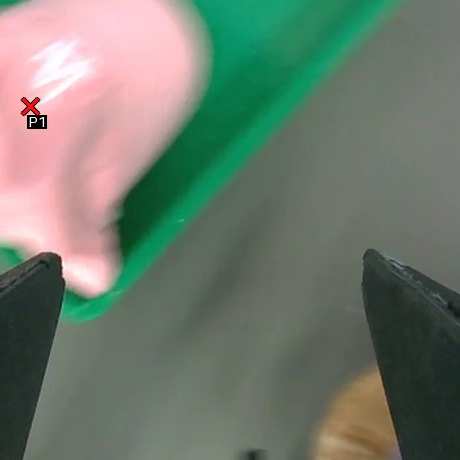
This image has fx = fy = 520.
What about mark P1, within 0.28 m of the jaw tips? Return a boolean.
True
